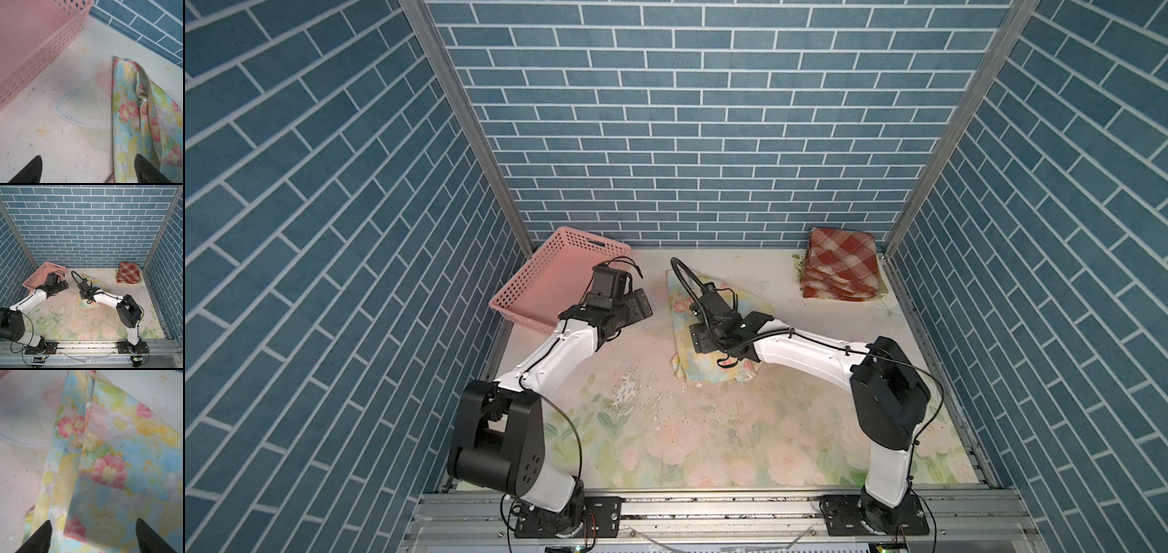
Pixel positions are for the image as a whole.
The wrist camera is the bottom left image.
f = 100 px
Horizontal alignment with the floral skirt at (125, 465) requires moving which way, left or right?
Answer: Right.
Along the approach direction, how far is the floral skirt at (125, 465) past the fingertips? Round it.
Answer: 9 centimeters.
